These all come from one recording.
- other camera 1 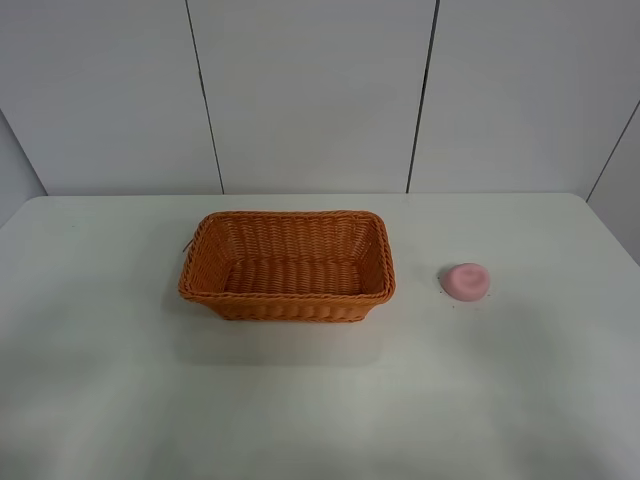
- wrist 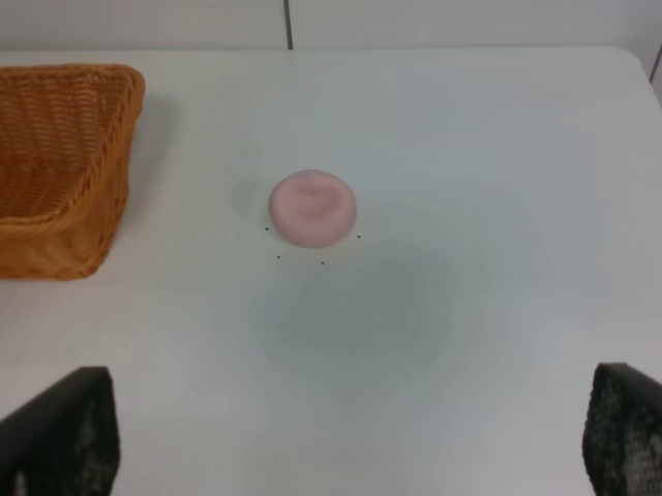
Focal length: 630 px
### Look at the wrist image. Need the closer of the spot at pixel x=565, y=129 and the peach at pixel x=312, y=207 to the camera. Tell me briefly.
The nearer one is the peach at pixel x=312, y=207.

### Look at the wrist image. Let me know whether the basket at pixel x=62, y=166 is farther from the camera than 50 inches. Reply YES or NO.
NO

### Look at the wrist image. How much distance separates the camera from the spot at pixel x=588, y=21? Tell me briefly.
The camera is 26.2 inches from the spot at pixel x=588, y=21.

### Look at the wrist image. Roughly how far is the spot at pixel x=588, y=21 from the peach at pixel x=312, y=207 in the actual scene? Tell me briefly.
About 15.5 inches, straight-line.

